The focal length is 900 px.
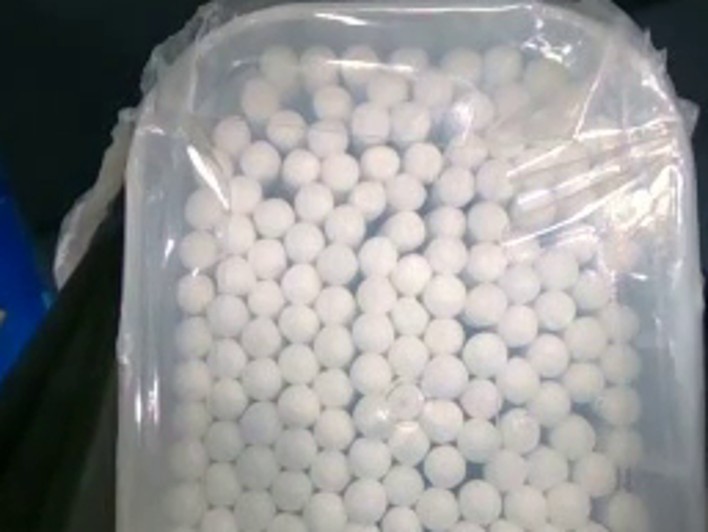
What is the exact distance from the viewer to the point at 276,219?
11.3 centimetres

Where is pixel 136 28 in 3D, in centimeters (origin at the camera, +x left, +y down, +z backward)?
(10.0, -10.8, -41.9)

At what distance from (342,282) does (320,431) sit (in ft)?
0.060

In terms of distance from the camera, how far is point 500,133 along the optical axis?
11.4cm

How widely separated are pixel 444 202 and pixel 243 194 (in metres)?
0.025

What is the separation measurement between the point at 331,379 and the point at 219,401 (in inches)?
0.54

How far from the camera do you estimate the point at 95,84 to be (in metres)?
0.401

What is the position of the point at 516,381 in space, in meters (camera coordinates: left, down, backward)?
(-0.019, 0.014, -0.110)

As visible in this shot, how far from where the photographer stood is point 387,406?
110 millimetres

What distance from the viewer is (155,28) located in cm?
41.8

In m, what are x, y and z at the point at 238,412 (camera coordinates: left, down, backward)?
(0.014, 0.018, -0.108)

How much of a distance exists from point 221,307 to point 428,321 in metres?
0.025

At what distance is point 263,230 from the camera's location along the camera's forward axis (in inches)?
4.43

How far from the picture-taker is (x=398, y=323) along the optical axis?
11.2cm

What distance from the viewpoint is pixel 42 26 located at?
42.0 centimetres

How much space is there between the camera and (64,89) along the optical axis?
400mm
